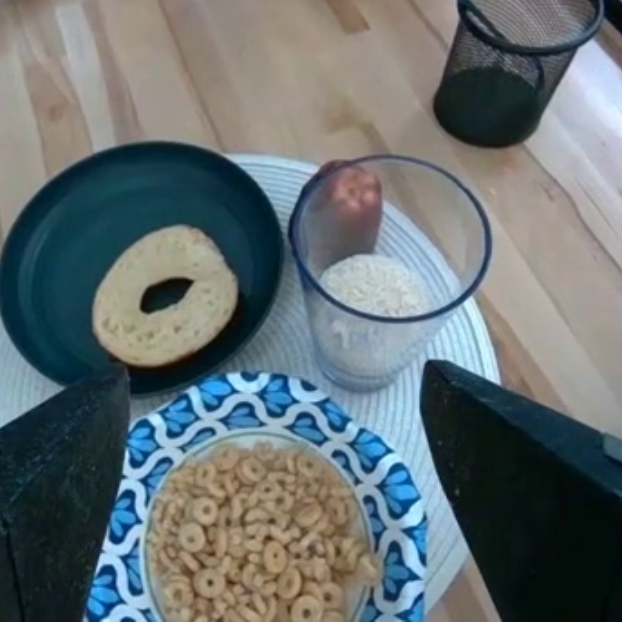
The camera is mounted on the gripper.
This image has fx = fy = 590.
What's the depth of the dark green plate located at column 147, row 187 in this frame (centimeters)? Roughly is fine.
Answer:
44 centimeters
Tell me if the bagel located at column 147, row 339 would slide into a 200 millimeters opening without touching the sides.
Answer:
yes
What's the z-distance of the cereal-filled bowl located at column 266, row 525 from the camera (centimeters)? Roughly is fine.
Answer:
33 centimeters
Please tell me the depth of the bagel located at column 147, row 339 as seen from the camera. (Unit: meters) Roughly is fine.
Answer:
0.38 meters
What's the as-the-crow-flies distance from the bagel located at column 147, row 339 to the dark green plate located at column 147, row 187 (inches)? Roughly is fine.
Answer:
5 inches
